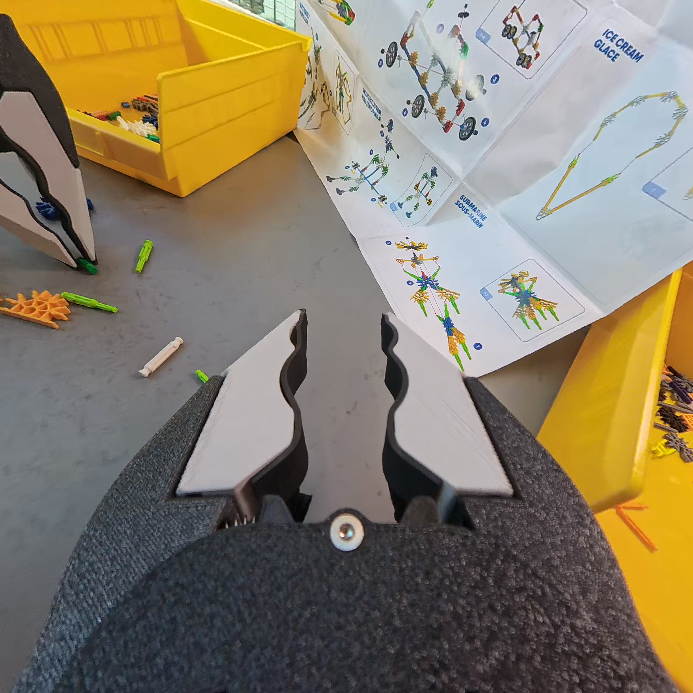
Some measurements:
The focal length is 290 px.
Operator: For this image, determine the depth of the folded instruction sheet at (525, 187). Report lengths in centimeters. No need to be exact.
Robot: 27cm
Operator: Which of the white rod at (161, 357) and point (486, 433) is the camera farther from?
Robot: the white rod at (161, 357)
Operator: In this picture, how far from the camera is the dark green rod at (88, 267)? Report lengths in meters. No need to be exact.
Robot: 0.23m
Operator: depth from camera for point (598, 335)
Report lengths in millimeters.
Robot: 256mm
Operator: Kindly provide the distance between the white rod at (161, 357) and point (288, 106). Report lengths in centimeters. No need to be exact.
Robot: 40cm
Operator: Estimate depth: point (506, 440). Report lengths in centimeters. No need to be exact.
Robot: 7cm
